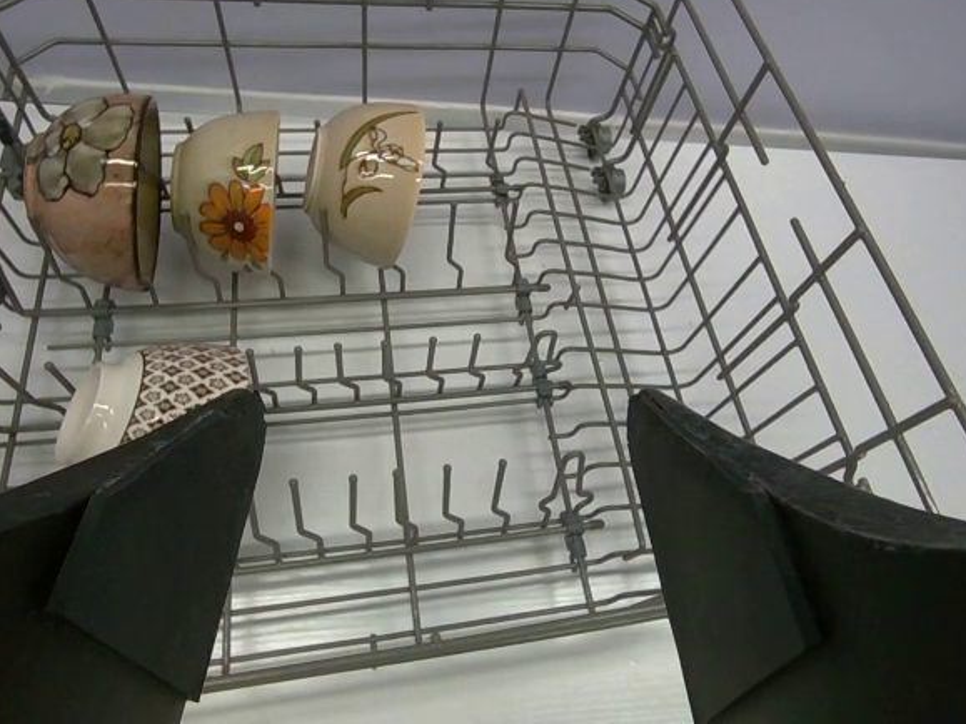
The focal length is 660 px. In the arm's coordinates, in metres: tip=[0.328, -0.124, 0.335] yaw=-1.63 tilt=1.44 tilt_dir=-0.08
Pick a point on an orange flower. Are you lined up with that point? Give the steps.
Orange flower: pixel (231, 199)
Spot straight below the gripper: (390, 609)
Error right in the picture ≈ -0.116 m
Error up in the picture ≈ 0.215 m
Picture right, in the arm's axes = (cos(yaw), sin(yaw)) = (cos(-1.63), sin(-1.63)) = (-0.059, -0.998)
Picture up, in the arm's axes = (-sin(yaw), cos(yaw)) = (0.998, -0.059)
Move = error right * picture right + error up * picture up = -0.116 * (-0.059, -0.998) + 0.215 * (0.998, -0.059) = (0.221, 0.103) m
New position = tip + move = (0.328, -0.124) + (0.221, 0.103) = (0.549, -0.021) m
Length of the move = sqrt(0.221^2 + 0.103^2) = 0.244 m
Lined up (within 0.02 m)? 0.244 >= 0.02, so no
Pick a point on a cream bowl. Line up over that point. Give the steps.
Cream bowl: pixel (367, 174)
Spot straight below the gripper: (390, 609)
Error right in the picture ≈ -0.034 m
Error up in the picture ≈ 0.234 m
Picture right, in the arm's axes = (cos(yaw), sin(yaw)) = (cos(-1.63), sin(-1.63)) = (-0.059, -0.998)
Picture up, in the arm's axes = (-sin(yaw), cos(yaw)) = (0.998, -0.059)
Move = error right * picture right + error up * picture up = -0.034 * (-0.059, -0.998) + 0.234 * (0.998, -0.059) = (0.236, 0.020) m
New position = tip + move = (0.328, -0.124) + (0.236, 0.020) = (0.564, -0.104) m
Length of the move = sqrt(0.236^2 + 0.020^2) = 0.237 m
Lined up to begin with (within 0.02 m)? 0.237 >= 0.02, so no
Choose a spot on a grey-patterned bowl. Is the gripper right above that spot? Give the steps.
Grey-patterned bowl: pixel (150, 401)
Spot straight below the gripper: (390, 609)
Error right in the picture ≈ -0.123 m
Error up in the picture ≈ 0.070 m
Picture right, in the arm's axes = (cos(yaw), sin(yaw)) = (cos(-1.63), sin(-1.63)) = (-0.059, -0.998)
Picture up, in the arm's axes = (-sin(yaw), cos(yaw)) = (0.998, -0.059)
Move = error right * picture right + error up * picture up = -0.123 * (-0.059, -0.998) + 0.070 * (0.998, -0.059) = (0.077, 0.119) m
New position = tip + move = (0.328, -0.124) + (0.077, 0.119) = (0.405, -0.005) m
Length of the move = sqrt(0.077^2 + 0.119^2) = 0.142 m
Lined up (within 0.02 m)? 0.142 >= 0.02, so no
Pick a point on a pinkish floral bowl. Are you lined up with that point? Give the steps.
Pinkish floral bowl: pixel (94, 182)
Spot straight below the gripper: (390, 609)
Error right in the picture ≈ -0.187 m
Error up in the picture ≈ 0.203 m
Picture right, in the arm's axes = (cos(yaw), sin(yaw)) = (cos(-1.63), sin(-1.63)) = (-0.059, -0.998)
Picture up, in the arm's axes = (-sin(yaw), cos(yaw)) = (0.998, -0.059)
Move = error right * picture right + error up * picture up = -0.187 * (-0.059, -0.998) + 0.203 * (0.998, -0.059) = (0.214, 0.175) m
New position = tip + move = (0.328, -0.124) + (0.214, 0.175) = (0.542, 0.051) m
Length of the move = sqrt(0.214^2 + 0.175^2) = 0.276 m
Lined up (within 0.02 m)? 0.276 >= 0.02, so no
